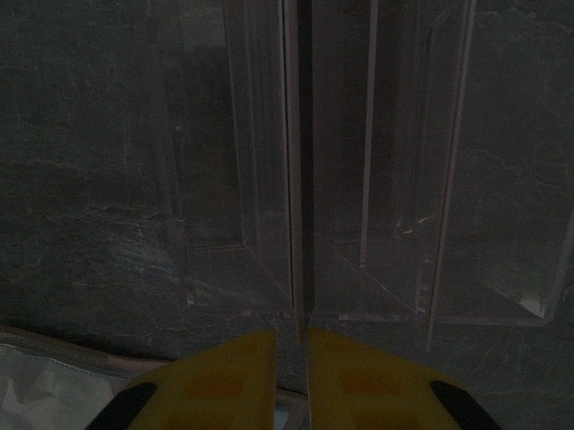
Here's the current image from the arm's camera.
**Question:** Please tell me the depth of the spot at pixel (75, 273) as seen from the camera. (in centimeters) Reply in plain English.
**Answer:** From the viewpoint of this photo, the spot at pixel (75, 273) is 14.7 cm away.

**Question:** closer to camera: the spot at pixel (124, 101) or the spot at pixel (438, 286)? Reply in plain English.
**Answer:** From the camera's viewpoint, the closer of the spot at pixel (124, 101) and the spot at pixel (438, 286) is the spot at pixel (124, 101).

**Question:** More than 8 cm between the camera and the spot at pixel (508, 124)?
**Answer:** Yes.

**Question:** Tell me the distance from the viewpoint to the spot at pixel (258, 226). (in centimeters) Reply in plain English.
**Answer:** Looking through the camera, the spot at pixel (258, 226) is about 14.6 cm away.

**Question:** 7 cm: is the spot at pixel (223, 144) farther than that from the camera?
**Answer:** Yes.

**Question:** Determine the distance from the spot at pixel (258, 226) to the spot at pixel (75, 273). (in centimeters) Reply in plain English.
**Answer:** The distance from the spot at pixel (258, 226) to the spot at pixel (75, 273) is 8.0 cm.

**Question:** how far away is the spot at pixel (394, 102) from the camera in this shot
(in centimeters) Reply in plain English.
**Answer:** The range from the camera to the spot at pixel (394, 102) is 13.2 cm.

